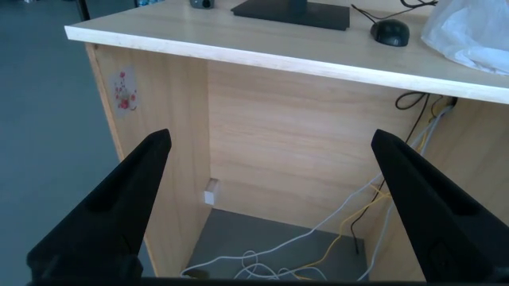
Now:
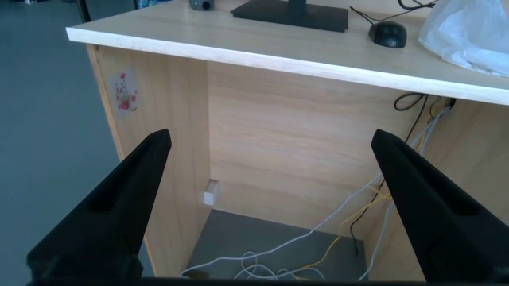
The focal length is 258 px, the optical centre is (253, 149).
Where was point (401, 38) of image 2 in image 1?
[403, 36]
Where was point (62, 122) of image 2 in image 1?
[62, 121]
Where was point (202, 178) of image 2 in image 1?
[202, 177]
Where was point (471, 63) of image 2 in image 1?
[474, 61]
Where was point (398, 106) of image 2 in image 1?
[400, 104]
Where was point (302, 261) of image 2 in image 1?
[303, 261]
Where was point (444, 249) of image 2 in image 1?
on the gripper
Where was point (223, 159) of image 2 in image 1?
[223, 158]
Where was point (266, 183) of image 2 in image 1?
[267, 182]
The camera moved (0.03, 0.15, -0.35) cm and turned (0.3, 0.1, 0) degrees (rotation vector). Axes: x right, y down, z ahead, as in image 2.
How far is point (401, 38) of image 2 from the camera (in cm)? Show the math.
Match in image 1: (403, 36)
Lens distortion: small
Corrected for the turn = (403, 36) rotated by (-0.3, -0.1, 0) degrees = (402, 38)
Shift in x = 402 − 401 = 1 px, too small to triangulate
Depth ≈ 44.0 cm
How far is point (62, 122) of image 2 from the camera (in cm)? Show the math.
Match in image 1: (62, 121)
Lens distortion: small
Corrected for the turn = (62, 121) rotated by (-0.3, -0.1, 0) degrees = (61, 122)
Shift in x = 61 − 62 = -1 px, too small to triangulate
Depth ≈ 159.1 cm
